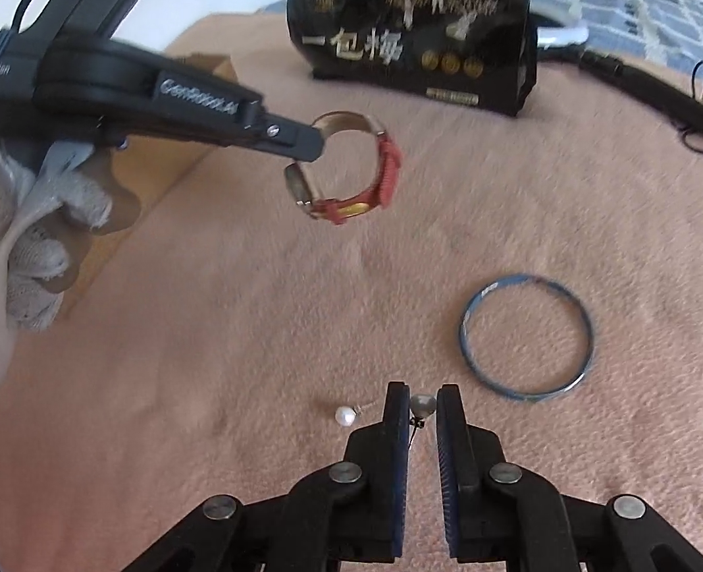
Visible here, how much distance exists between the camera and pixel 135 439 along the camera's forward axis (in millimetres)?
194

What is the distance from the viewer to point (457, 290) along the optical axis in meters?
0.21

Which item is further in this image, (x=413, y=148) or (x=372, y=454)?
(x=413, y=148)

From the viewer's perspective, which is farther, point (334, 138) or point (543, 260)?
point (334, 138)

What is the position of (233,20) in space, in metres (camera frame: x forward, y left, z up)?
(0.569, 0.221, 0.449)

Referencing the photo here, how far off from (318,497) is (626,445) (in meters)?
0.16

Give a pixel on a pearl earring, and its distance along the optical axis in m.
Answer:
(422, 406), 0.126 m

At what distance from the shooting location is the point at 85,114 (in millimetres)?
101

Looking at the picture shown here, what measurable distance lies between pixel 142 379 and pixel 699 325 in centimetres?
32.7

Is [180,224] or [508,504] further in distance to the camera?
[180,224]

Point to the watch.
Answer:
[360,186]

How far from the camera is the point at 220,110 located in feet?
0.40

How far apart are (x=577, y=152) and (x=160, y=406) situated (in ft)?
1.09

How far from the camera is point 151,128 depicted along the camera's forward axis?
4.77 inches

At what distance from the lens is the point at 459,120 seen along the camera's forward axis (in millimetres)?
304

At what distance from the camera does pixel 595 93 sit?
1.031 feet

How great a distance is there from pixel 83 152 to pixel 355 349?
0.15 meters

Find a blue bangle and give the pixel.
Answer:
(528,334)

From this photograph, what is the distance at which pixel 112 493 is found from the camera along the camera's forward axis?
17.7 centimetres

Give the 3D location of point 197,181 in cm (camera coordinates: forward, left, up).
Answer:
(31.1, 12.9, 8.5)
